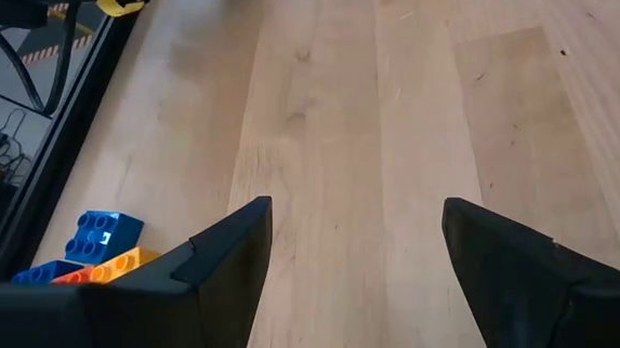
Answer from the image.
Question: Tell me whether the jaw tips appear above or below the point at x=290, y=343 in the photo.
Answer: above

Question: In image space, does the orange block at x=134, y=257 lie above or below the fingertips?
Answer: below

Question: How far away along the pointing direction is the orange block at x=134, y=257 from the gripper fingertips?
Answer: about 0.064 metres

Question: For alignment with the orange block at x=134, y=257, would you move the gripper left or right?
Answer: left

